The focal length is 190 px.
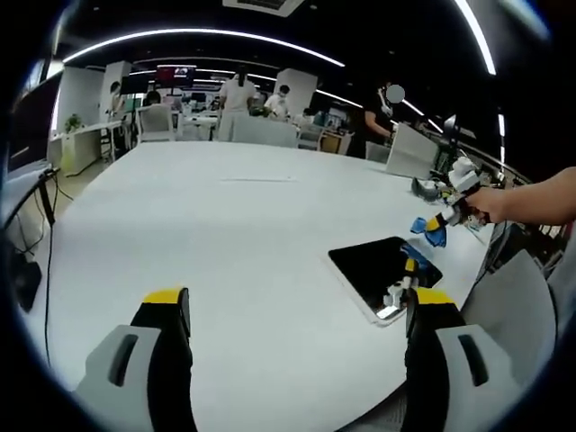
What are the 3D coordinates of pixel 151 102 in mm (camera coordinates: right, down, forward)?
(-1738, -1333, 1512)

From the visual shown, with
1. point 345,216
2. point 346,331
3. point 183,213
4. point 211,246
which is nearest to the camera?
point 346,331

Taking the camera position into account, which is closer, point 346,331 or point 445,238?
point 346,331

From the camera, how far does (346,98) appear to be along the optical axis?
4.82 metres

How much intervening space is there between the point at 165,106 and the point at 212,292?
2073 mm

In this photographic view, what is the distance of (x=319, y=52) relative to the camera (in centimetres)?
357.5

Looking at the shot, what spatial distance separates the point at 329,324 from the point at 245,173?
558mm

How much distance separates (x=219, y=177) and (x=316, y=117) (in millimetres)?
4472

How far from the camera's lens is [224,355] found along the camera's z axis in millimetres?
147

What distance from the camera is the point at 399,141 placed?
1.13 meters

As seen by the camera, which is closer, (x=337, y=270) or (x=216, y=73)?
(x=337, y=270)

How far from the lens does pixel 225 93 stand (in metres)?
2.04

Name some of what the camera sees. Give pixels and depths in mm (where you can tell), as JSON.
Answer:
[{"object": "mirror", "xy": [382, 274]}, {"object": "cloth", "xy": [432, 235], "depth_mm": 375}, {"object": "white table", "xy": [225, 243], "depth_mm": 307}]

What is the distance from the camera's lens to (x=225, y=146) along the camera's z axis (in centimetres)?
101.8

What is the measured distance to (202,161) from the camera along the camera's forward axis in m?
0.69

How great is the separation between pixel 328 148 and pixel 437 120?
3.77 m

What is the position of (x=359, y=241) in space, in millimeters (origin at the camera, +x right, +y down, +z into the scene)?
(137, 62, 392)

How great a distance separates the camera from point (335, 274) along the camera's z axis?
0.29 m
